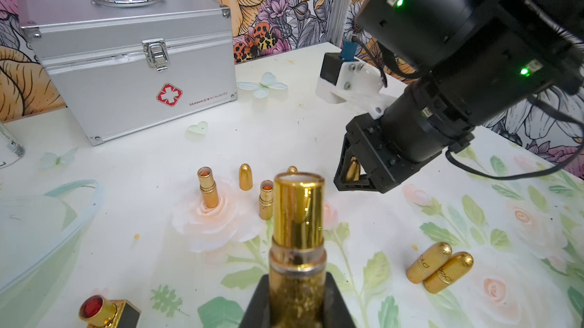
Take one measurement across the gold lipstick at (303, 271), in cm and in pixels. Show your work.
True span ≈ 1.7 cm
Edges: (269, 270), (325, 272)
Span in pixels = √((325 − 269)² + (272 − 270)²) = 56 px
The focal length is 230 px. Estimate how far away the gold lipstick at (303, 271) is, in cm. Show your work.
Depth = focal length × true span / span in pixels = 230 × 1.7 / 56 = 7.0 cm
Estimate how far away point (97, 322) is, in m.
0.185
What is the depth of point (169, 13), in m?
0.339
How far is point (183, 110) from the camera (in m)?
0.432
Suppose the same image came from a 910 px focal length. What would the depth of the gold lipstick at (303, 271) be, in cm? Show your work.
Depth = focal length × true span / span in pixels = 910 × 1.7 / 56 = 27.6 cm
